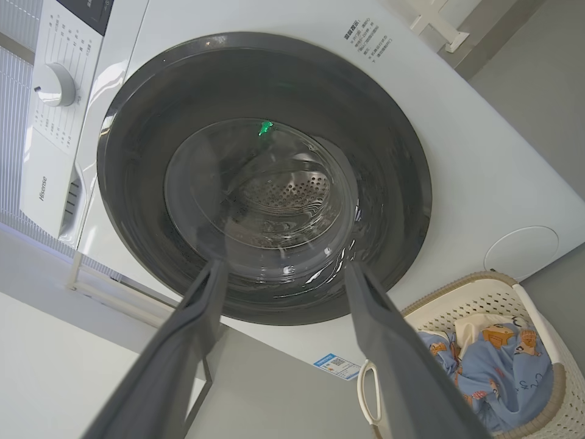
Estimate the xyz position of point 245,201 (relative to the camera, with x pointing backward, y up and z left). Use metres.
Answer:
(-0.500, 0.030, 0.081)

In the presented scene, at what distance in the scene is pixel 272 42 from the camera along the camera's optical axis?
28.5 centimetres

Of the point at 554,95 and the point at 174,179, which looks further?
the point at 554,95

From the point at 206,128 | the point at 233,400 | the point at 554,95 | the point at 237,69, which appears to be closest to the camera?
the point at 237,69

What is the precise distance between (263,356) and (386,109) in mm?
1058

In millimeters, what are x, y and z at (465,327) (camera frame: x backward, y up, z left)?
(-472, -168, -269)

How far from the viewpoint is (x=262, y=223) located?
0.52m

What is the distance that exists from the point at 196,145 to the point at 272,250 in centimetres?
23.0

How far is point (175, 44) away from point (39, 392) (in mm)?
1603

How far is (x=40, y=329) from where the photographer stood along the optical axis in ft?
3.92

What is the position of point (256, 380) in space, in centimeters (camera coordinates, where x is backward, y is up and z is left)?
(-108.2, -59.1, 13.2)

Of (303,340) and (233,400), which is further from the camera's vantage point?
(233,400)

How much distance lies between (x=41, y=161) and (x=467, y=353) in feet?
2.27

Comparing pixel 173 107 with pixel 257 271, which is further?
pixel 257 271

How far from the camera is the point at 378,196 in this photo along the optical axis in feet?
1.31

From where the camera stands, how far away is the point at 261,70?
1.008 ft

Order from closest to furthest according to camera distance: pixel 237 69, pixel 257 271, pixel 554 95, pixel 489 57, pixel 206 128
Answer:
pixel 237 69
pixel 206 128
pixel 257 271
pixel 554 95
pixel 489 57

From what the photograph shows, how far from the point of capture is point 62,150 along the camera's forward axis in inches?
16.36

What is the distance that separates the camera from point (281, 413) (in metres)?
0.87

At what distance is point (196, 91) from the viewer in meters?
0.34

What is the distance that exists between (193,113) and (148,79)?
2.43 inches

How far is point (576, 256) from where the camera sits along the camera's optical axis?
47.7 centimetres

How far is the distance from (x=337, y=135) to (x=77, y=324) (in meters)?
1.46
